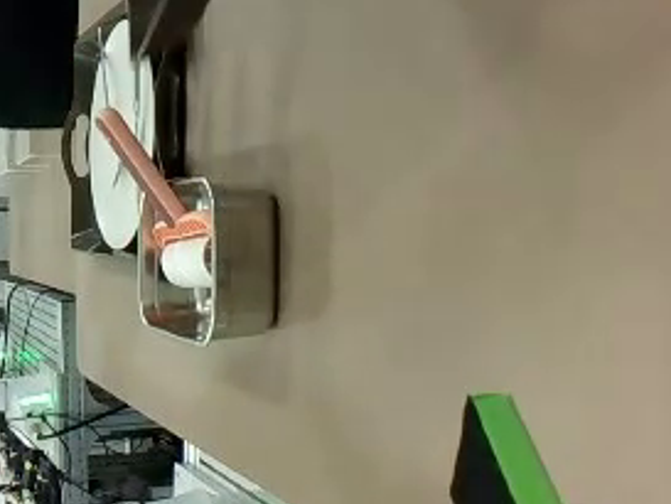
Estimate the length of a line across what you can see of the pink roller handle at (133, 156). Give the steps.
True size ≈ 10.8 cm
Edge pixels: (102, 110), (177, 219)
Size in the image = √((177 - 102)² + (219 - 110)²) = 132 px
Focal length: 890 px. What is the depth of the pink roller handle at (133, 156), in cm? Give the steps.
Distance from the camera = focal length × true size / size in the image = 890 × 10.8 / 132 = 72.8 cm
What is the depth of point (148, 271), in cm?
79.7
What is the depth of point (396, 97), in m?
0.523
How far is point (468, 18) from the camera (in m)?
0.462
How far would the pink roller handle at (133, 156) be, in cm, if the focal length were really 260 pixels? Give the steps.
Distance from the camera = focal length × true size / size in the image = 260 × 10.8 / 132 = 21.3 cm
